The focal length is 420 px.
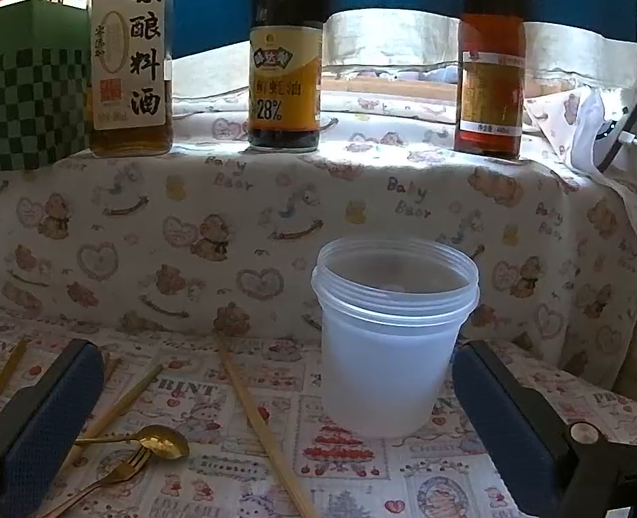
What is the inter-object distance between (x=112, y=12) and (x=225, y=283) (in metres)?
0.231

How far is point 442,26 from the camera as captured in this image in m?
0.285

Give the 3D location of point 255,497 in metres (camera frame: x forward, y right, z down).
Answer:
(0.194, -0.030, 0.127)

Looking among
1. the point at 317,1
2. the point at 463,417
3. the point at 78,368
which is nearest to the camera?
the point at 78,368

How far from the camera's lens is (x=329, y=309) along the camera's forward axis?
0.226 metres

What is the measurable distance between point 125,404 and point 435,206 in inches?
10.24

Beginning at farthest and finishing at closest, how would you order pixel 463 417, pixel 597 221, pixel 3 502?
pixel 597 221 → pixel 463 417 → pixel 3 502

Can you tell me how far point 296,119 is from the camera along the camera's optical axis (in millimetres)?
313

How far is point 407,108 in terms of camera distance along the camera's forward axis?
0.402 m

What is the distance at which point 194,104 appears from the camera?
383mm

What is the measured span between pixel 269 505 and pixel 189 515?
0.135ft

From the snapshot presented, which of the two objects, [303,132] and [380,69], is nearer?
[380,69]

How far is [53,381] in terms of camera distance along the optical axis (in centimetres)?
7.7

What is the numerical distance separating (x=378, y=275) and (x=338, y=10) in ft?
0.627

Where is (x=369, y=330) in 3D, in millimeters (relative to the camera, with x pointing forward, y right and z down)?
(211, 26, 36)

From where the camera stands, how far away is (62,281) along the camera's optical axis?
0.309m

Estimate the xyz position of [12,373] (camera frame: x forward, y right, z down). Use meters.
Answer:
(0.248, -0.228, 0.094)

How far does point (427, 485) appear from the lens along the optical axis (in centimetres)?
20.5

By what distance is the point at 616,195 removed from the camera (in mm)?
294

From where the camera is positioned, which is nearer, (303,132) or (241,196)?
(241,196)

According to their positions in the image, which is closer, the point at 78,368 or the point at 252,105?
the point at 78,368

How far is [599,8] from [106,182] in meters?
0.457

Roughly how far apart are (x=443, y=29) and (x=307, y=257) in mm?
212
